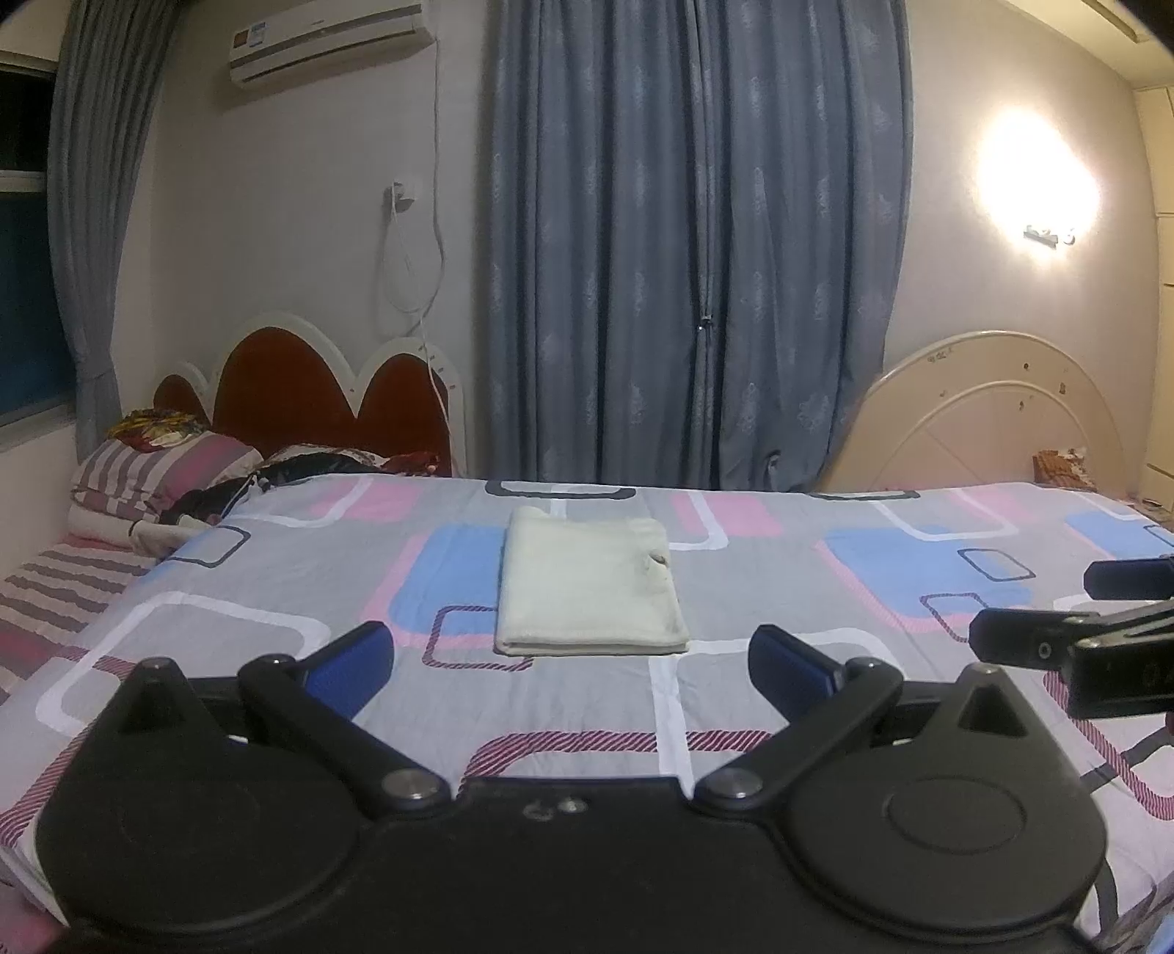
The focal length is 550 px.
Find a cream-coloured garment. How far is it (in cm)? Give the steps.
Position in the image: (588, 591)
Edges: (500, 582), (673, 580)
Size in pixels = sqrt((673 - 500)^2 + (582 - 580)^2) = 173 px
Real size ≈ 17.4 cm
Distance = focal length * real size / size in pixels = 550 * 17.4 / 173 = 55.3 cm
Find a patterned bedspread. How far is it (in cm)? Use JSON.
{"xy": [844, 588], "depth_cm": 61.8}
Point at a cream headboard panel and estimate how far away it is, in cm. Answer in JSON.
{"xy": [991, 419], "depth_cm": 162.5}
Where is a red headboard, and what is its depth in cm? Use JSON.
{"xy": [323, 397], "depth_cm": 172.2}
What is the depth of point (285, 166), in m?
1.504
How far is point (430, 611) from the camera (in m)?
0.513
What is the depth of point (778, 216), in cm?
145.9
